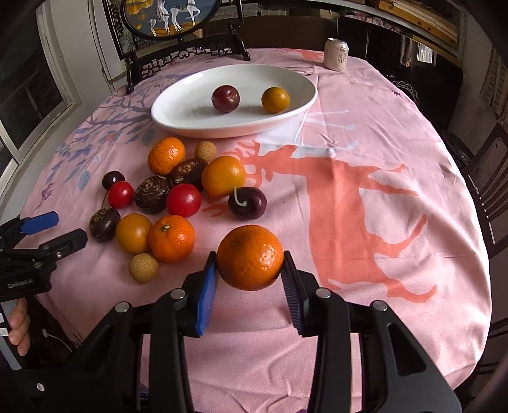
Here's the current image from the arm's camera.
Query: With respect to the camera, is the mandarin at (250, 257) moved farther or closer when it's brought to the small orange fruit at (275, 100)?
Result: farther
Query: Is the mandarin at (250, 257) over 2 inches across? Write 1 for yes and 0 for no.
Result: 0
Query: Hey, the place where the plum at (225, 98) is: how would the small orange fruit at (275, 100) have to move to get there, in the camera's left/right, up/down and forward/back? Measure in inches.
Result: left by 2.6 / up by 0.4 / forward by 0.4
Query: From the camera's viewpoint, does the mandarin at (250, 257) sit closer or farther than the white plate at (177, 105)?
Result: closer
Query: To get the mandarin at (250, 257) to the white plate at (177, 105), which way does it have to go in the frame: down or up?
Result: up
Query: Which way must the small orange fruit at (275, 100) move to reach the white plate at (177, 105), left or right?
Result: left
